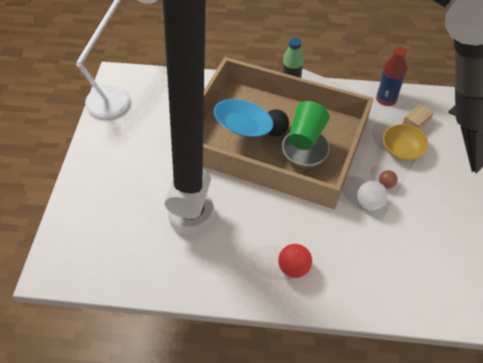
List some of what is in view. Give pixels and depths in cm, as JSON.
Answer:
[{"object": "plate", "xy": [243, 117], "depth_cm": 132.7}, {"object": "ball", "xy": [372, 195], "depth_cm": 119.6}]

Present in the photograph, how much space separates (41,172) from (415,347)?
1.587 m

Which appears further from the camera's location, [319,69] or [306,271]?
[319,69]

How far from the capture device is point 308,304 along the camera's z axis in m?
1.112

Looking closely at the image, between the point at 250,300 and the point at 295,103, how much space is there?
1.853 feet

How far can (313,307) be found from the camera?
3.635 ft

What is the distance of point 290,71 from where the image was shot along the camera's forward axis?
54.77 inches

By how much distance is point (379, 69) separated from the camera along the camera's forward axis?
8.584 feet

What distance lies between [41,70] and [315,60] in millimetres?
1314

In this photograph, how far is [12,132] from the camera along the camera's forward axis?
7.851ft

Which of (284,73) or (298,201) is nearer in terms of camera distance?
(298,201)

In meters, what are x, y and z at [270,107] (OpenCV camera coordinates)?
(0.076, -0.192, 1.429)

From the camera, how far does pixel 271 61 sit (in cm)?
265.2

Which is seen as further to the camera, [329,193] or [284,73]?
[284,73]

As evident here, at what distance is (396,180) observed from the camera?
1.254 meters

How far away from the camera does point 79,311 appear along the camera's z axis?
1905mm

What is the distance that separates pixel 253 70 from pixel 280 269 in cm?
54.3

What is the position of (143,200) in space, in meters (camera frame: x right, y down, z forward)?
(-0.227, 0.044, 1.263)
